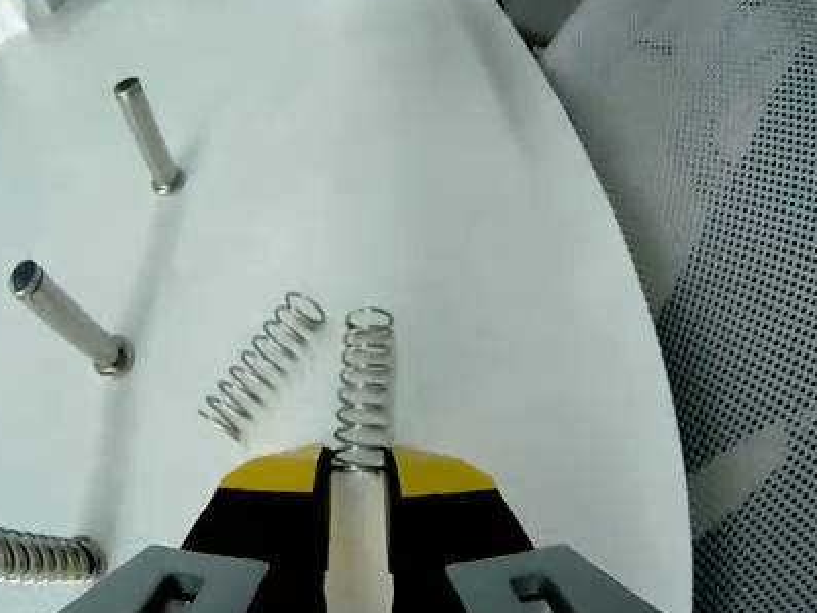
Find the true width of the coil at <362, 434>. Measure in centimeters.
Around 1.7cm across.

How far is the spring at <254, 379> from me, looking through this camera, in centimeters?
Depth: 13.9cm.

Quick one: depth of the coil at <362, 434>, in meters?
About 0.127m from the camera.

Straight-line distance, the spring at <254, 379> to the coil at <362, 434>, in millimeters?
40mm

